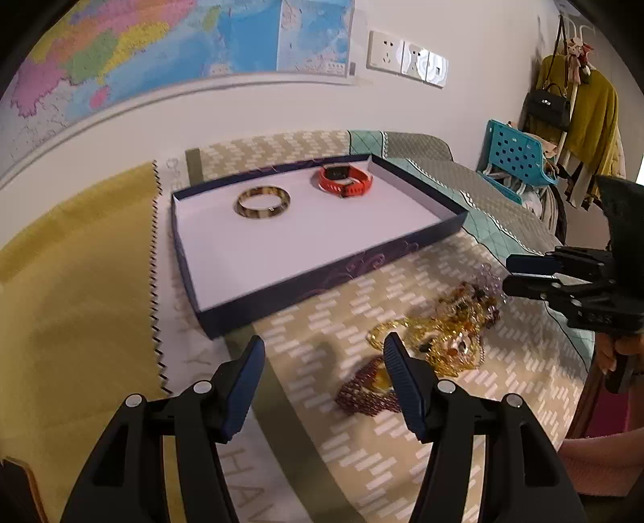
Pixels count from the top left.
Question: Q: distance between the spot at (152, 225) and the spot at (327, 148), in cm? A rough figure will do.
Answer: 32

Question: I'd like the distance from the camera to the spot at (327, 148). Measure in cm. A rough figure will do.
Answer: 41

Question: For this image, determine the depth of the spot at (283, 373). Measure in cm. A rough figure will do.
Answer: 14

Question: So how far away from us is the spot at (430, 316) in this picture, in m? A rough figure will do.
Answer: 0.18

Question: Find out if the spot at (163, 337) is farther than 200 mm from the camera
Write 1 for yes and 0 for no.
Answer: 0

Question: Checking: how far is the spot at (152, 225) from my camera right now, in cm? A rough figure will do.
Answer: 24

